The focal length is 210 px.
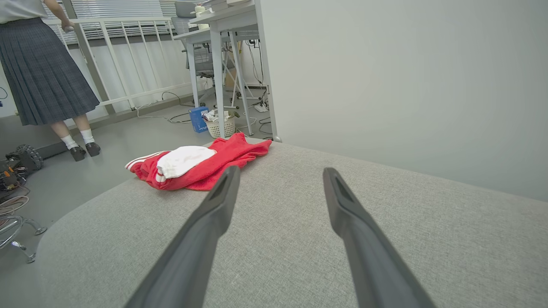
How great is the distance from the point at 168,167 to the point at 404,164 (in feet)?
1.908

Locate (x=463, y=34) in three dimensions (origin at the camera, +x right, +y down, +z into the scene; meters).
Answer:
(0.372, -0.231, 0.395)

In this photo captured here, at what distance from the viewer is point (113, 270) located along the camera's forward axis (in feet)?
0.872

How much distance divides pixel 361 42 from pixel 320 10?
0.144m

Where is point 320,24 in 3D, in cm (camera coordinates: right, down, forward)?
(12.8, -35.6, 57.8)

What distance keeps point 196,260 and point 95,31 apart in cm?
315.4

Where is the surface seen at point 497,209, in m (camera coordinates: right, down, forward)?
(0.295, 0.075, 0.265)

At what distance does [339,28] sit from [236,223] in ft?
1.789

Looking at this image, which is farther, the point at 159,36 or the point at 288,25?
the point at 159,36

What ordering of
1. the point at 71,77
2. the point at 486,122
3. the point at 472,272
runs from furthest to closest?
the point at 71,77 → the point at 486,122 → the point at 472,272

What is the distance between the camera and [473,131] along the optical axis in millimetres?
446

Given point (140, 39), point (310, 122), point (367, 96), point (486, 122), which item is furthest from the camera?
point (140, 39)

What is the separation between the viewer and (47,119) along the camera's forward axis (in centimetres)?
136.9

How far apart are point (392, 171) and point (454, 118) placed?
9.19 inches

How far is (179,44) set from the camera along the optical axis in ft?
9.344

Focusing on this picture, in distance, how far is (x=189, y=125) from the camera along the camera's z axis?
6.719 feet

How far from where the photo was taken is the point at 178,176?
1.223 ft

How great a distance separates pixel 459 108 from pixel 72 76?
83.58 inches

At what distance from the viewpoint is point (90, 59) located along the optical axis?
2.223 m

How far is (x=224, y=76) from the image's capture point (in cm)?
252.3

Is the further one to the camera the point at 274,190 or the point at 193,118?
the point at 193,118

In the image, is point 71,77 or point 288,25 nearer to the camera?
point 288,25

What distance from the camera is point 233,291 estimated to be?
0.215 m
